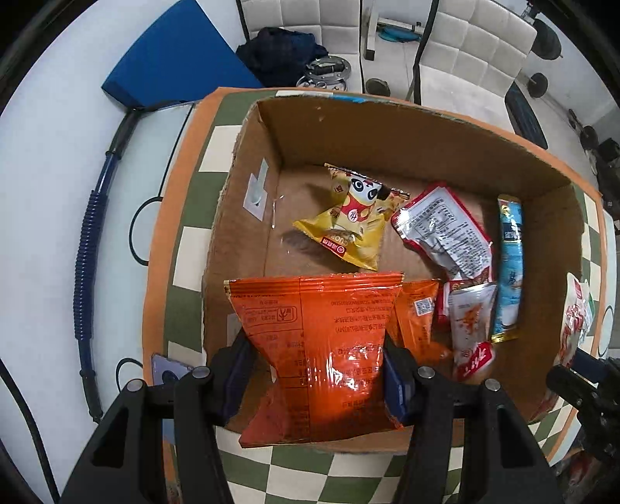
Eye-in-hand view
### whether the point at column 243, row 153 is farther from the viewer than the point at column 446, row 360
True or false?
False.

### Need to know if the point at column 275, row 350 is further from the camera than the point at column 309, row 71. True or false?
False.

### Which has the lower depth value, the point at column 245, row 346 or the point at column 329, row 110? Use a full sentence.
Of the point at column 245, row 346 and the point at column 329, row 110, nearest the camera position is the point at column 245, row 346.

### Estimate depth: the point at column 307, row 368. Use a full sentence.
From the lens, the point at column 307, row 368 is about 0.088 meters away.

